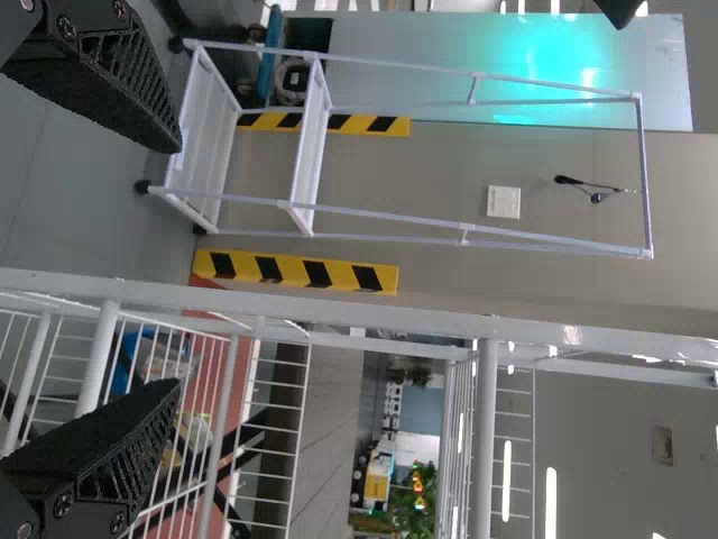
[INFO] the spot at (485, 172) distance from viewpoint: 1.66 metres
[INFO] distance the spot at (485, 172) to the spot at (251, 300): 1.51 metres
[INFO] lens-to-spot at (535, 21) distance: 1.86 metres
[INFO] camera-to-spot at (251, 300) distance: 0.31 metres
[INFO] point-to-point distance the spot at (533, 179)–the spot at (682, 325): 0.79 metres
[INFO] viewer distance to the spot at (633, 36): 1.78 metres
